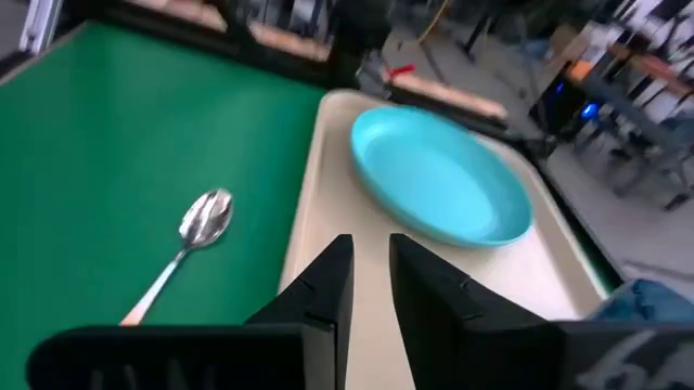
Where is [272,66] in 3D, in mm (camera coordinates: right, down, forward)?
(-110, -189, 525)

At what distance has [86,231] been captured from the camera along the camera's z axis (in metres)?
0.262

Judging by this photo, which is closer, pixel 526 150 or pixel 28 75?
pixel 28 75

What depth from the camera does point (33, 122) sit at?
0.319 m

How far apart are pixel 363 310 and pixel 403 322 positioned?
0.697 feet

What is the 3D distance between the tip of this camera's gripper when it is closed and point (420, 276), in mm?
32

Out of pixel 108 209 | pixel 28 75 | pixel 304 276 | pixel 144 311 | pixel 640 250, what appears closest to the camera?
pixel 304 276

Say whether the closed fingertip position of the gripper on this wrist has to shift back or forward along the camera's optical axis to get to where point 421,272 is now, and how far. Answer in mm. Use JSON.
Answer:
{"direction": "back", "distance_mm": 30}

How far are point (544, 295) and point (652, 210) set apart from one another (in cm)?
321.4

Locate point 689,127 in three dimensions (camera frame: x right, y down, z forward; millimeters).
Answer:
(2481, -474, 2522)

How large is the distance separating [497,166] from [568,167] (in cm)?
275.9

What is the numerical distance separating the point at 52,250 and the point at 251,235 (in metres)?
0.139

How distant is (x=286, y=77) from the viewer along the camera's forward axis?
53.6cm

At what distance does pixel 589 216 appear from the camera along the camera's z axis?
91.01 inches

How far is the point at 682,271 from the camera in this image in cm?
222.9

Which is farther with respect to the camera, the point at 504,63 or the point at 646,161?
the point at 504,63

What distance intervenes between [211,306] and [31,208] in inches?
6.12

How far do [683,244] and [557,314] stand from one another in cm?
308.9

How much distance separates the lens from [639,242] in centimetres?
230.7

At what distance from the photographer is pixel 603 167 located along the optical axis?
3030mm

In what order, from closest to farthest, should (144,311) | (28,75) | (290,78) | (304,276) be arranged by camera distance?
1. (304,276)
2. (144,311)
3. (28,75)
4. (290,78)

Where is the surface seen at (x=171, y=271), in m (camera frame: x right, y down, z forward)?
(-0.131, 0.059, 0.263)

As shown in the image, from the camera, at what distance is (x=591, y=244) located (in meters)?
0.483

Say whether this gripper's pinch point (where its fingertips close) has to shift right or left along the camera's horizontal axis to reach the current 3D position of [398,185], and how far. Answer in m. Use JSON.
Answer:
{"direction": "right", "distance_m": 0.052}

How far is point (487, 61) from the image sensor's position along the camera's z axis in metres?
4.035

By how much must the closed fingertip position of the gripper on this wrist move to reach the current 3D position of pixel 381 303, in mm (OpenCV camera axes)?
(20, 77, 194)
